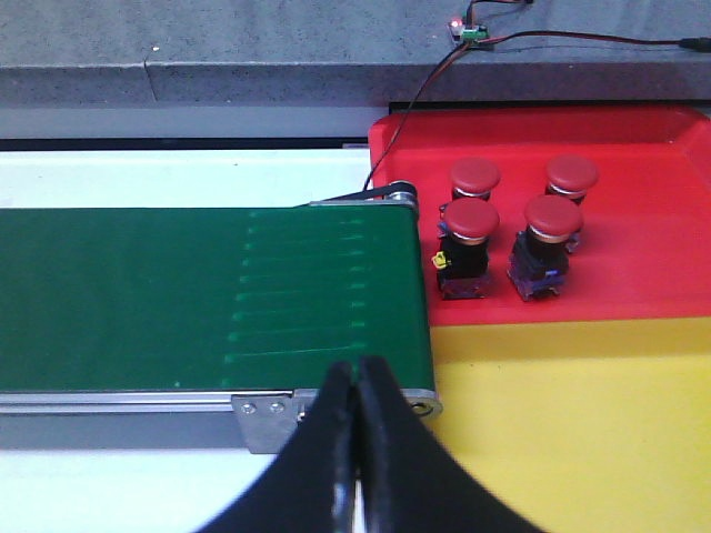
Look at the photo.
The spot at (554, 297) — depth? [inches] 16.5in
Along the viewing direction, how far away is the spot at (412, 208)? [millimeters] 399mm
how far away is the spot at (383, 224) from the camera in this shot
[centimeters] 38.4cm
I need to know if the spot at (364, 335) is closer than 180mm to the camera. nope
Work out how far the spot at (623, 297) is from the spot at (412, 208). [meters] 0.176m
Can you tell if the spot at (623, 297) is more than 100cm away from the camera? nope
